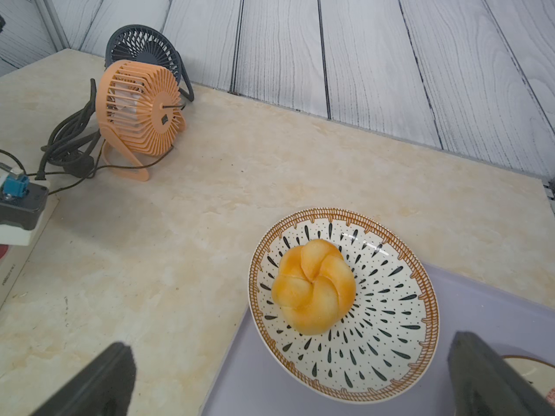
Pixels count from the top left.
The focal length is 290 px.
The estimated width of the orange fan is 12.9 centimetres.
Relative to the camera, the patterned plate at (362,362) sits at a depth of 28.5 centimetres.
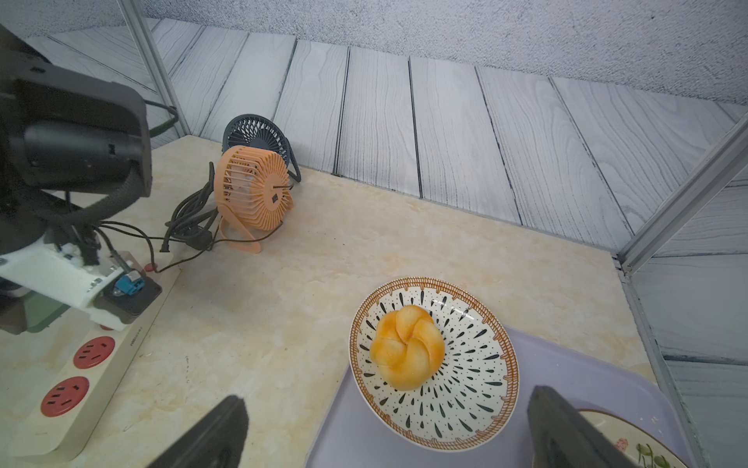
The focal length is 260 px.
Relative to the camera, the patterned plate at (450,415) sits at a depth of 28.6 centimetres.
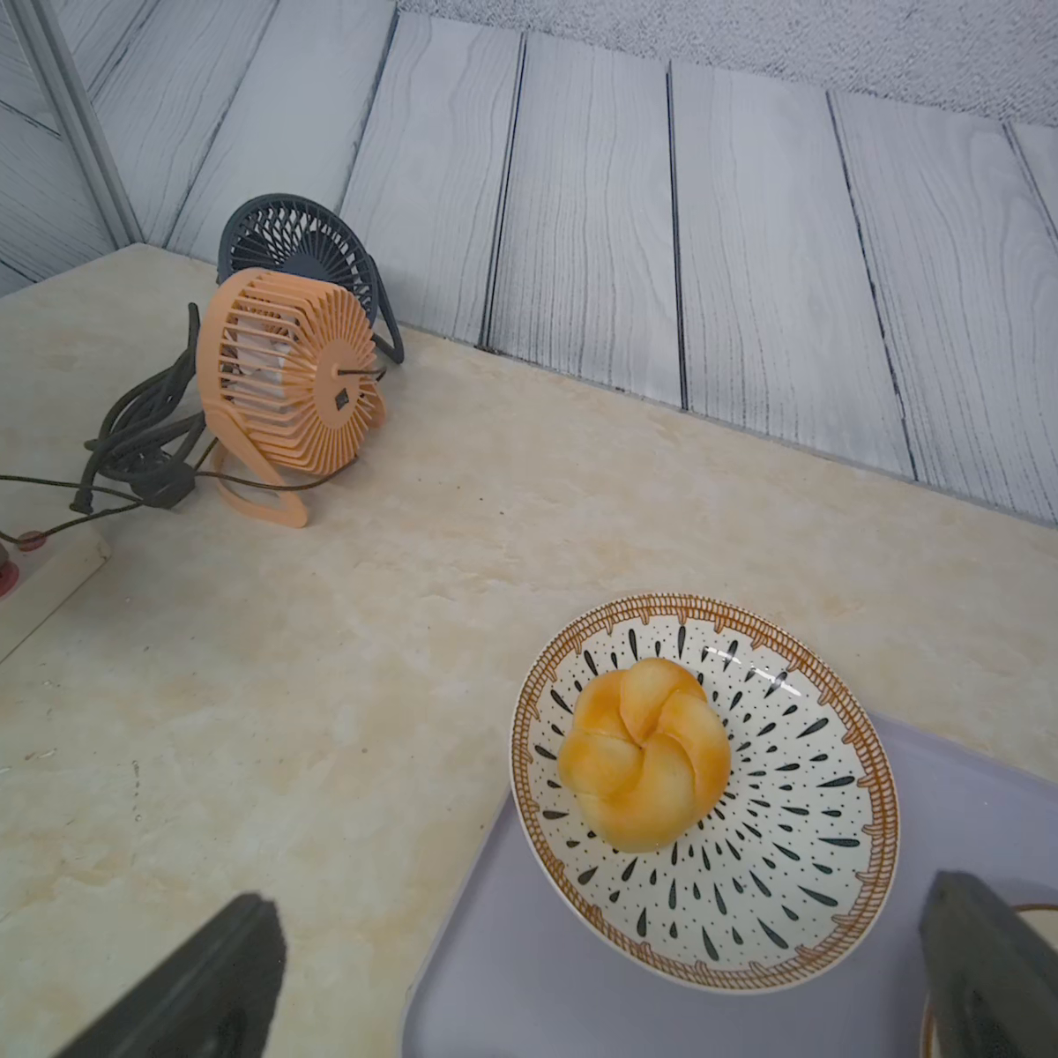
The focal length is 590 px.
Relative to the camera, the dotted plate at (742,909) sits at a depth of 28.2 centimetres.
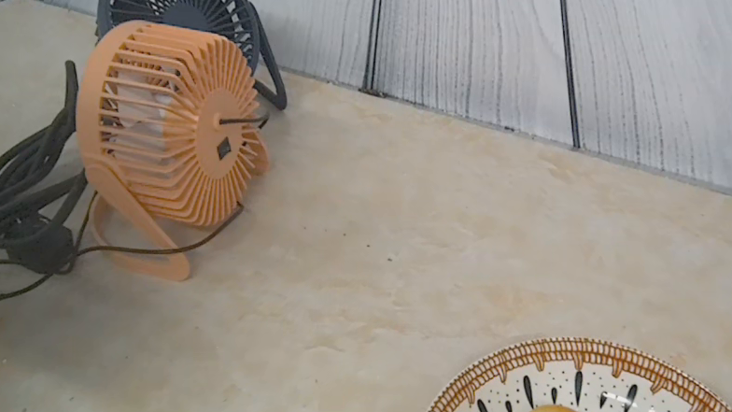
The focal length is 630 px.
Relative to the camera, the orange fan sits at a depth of 39.8 centimetres.
